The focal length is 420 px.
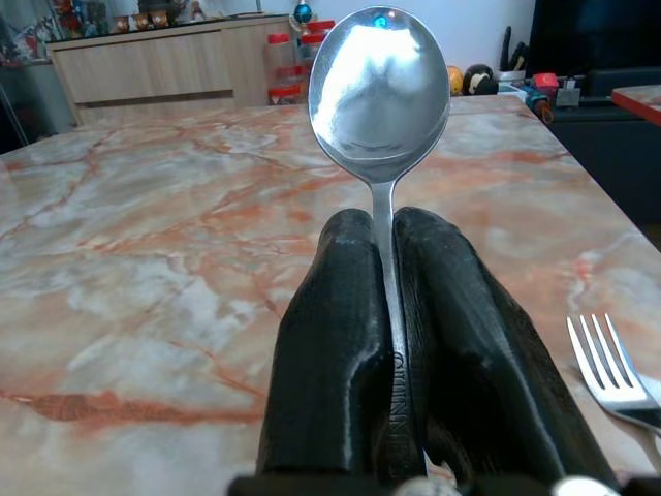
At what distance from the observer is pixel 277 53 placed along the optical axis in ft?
4.596

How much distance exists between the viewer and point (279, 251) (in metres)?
0.337

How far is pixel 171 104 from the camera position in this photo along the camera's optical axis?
127.9 cm

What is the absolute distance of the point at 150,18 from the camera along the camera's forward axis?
4.060ft

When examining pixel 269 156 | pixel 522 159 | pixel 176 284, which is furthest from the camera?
pixel 269 156

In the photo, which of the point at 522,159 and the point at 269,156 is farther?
the point at 269,156

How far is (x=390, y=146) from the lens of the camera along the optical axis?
0.119m

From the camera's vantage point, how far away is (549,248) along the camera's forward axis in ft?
0.995

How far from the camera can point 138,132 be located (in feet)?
2.609

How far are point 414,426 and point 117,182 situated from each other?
1.851 ft

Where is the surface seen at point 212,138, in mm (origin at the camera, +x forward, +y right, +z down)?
(687, -196, -167)

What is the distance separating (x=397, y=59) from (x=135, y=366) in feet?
0.712

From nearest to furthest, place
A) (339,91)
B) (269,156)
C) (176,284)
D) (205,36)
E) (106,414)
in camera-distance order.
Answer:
(339,91) < (106,414) < (176,284) < (269,156) < (205,36)

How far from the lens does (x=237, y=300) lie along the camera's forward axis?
0.932 feet

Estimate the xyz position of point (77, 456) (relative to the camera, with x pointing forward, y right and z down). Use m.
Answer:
(0.191, -0.117, 0.100)

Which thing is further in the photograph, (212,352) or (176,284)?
(176,284)

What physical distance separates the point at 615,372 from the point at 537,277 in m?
0.086

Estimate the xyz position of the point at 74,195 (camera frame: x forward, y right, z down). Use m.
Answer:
(0.510, -0.315, -0.054)

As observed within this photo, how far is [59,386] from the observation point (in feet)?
0.755

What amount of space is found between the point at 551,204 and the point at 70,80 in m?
1.460

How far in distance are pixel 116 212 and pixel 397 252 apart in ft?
1.415

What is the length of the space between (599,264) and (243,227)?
0.283m

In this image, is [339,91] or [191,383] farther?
[191,383]
